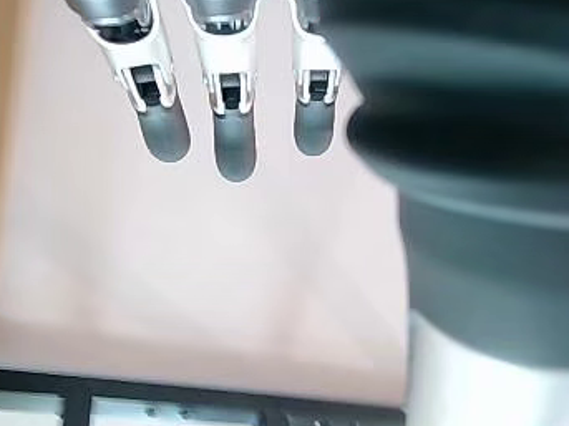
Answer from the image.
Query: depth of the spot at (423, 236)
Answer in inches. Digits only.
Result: 2.7
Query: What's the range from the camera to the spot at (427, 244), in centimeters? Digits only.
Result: 6.8
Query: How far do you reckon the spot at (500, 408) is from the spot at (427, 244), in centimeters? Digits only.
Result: 2.4
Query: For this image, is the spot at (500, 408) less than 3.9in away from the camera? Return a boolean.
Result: True
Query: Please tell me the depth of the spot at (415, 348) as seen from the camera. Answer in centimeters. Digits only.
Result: 8.0
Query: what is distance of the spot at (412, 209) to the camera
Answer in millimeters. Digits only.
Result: 68
